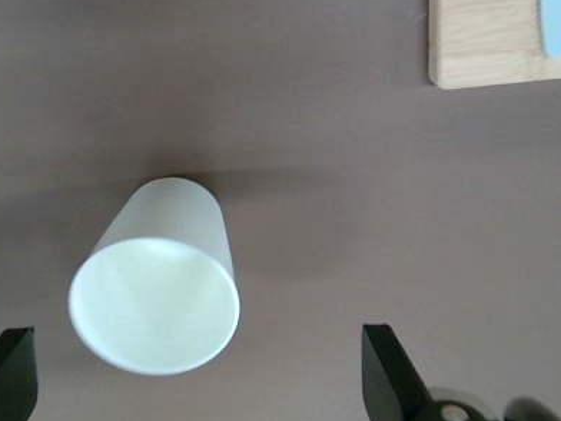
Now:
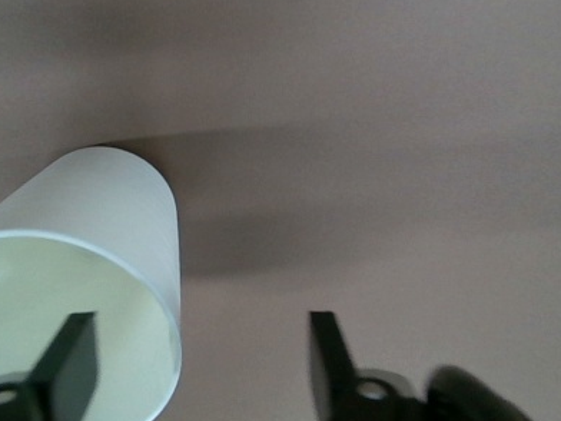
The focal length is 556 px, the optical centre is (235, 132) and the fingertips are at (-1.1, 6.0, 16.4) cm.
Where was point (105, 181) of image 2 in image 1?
[188, 204]
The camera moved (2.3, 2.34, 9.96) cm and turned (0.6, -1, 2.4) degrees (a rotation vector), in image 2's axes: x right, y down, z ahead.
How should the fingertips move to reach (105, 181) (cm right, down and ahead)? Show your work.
Match in image 1: (188, 204)
Lens distortion: small
With the camera's turn undone = (188, 204) rotated by (-0.6, 1, -2.4) degrees = (201, 212)
Parallax in x = 201 - 105 = 96 px
Pixels from centre = 201 - 235 = -34 px
Depth = (focal length × move right - pixels from centre × move ahead) / parallax = (556 × 2.3 - (-34) × 9.96) / 96 = (1278.8 - (-338.64)) / 96 = 1617.44 / 96 = 16.8 cm
Right of the camera = (x - centre x) × depth / focal length = (105 - 235) × 16.8 / 556 = -3.9 cm
Down from the camera = (y - centre y) × depth / focal length = (181 - 132) × 16.8 / 556 = 1.5 cm
From the fingertips = (right, down, depth) - fingertips = (-3.9, 1.5, 16.8) - (-1.1, 6.0, 16.4) = (-2.8, -4.5, 0.4) cm
If I closed now, would that point be between the fingertips? no
